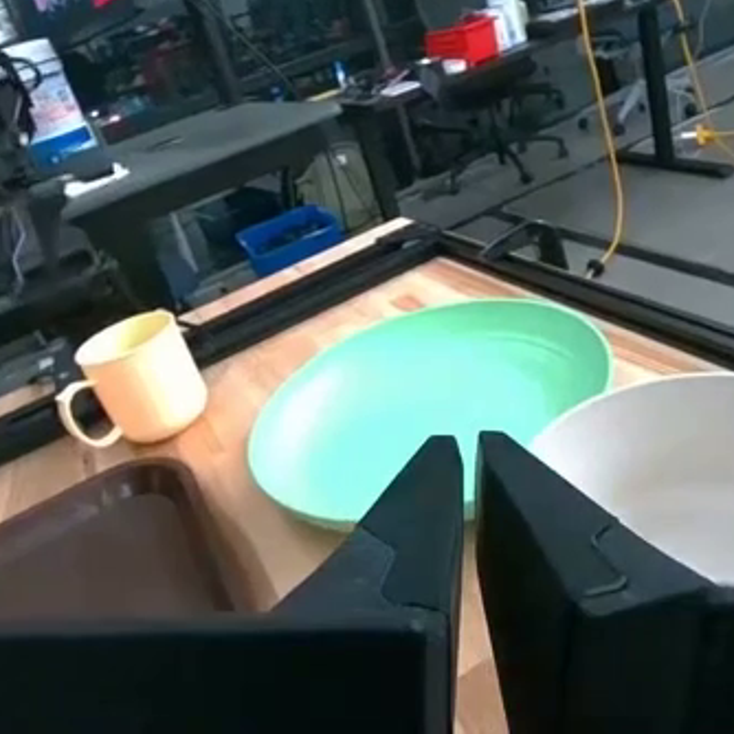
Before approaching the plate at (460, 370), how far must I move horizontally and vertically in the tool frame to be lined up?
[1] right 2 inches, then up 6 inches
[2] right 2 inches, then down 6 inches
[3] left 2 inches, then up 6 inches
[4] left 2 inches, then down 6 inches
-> [2] right 2 inches, then down 6 inches
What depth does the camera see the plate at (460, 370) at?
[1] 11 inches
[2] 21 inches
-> [2] 21 inches
